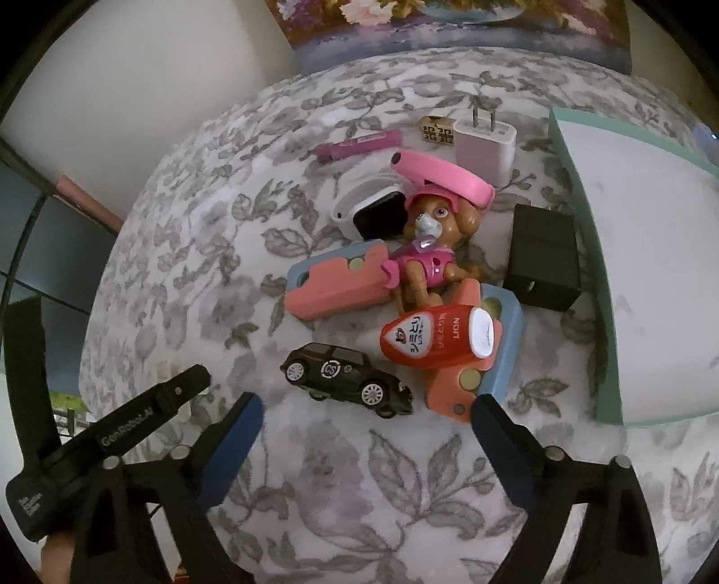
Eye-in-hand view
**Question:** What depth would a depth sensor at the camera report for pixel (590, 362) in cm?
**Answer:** 11.6

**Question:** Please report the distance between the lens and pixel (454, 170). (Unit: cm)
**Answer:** 13.4

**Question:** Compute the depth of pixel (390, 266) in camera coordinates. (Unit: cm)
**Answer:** 13.8

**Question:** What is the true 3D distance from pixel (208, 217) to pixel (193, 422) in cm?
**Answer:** 22.9

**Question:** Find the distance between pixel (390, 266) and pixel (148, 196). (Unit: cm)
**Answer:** 64.5

